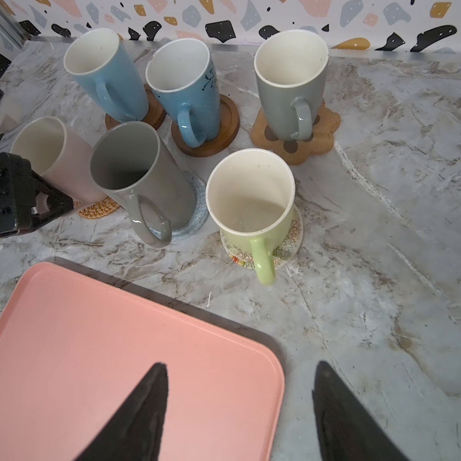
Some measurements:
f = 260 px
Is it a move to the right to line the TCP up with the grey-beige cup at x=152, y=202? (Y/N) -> N
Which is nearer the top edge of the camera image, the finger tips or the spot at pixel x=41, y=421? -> the finger tips
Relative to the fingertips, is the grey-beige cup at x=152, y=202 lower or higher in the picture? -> higher
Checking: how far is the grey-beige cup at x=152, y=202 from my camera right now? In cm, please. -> 27.8
